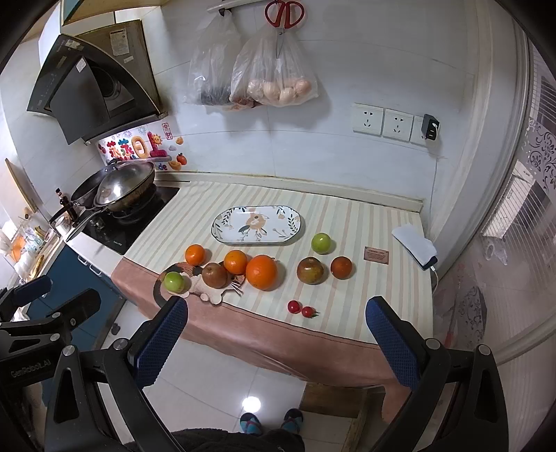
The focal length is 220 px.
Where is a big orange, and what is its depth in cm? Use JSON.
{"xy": [261, 270], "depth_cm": 48.8}
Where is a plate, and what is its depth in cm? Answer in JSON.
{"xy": [261, 223], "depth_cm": 66.9}
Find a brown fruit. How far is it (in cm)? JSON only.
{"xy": [309, 269], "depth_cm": 48.8}
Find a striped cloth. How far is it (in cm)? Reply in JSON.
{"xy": [356, 225], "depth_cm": 63.7}
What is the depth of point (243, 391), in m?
0.940
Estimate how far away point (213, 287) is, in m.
0.519
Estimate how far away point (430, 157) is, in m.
0.501
